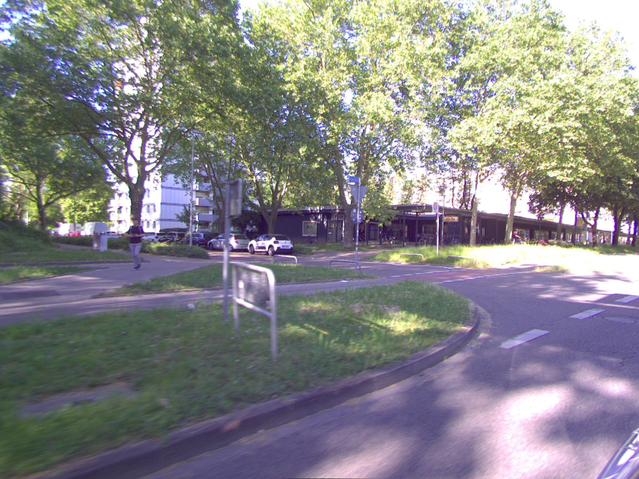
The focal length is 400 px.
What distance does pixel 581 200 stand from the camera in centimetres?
4562

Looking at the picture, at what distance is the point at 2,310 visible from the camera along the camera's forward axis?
6974 millimetres

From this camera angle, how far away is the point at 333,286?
11.3m

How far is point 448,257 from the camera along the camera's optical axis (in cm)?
2069

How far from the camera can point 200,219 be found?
74100mm

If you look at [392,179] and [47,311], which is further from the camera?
[392,179]

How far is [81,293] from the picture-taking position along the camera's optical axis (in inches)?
345

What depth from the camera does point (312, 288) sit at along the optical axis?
1046 cm

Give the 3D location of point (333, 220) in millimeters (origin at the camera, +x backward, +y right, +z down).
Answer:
(-43276, 1568, -1951)

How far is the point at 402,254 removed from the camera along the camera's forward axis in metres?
22.8

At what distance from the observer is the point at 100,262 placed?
16.2 meters

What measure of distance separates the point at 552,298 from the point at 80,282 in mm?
11736

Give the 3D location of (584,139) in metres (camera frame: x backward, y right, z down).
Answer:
(-28.16, 19.15, -6.98)

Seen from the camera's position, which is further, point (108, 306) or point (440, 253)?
point (440, 253)

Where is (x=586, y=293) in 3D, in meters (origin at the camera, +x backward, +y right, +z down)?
(-10.04, 6.84, 1.32)

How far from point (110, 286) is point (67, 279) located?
1966mm

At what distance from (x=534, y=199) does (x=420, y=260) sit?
98.0 feet

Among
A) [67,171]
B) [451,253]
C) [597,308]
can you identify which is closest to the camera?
[597,308]

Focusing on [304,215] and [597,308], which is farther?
[304,215]

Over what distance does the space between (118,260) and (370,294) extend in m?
12.5

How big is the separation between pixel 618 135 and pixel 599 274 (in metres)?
21.2

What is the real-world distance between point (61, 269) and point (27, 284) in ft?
8.81

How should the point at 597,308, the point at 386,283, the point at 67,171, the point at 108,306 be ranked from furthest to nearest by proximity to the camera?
the point at 67,171, the point at 386,283, the point at 597,308, the point at 108,306
